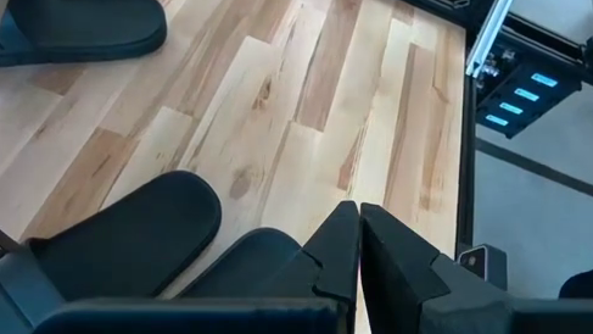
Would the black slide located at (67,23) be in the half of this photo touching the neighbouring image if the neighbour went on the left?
yes

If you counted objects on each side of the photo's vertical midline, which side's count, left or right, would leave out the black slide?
right

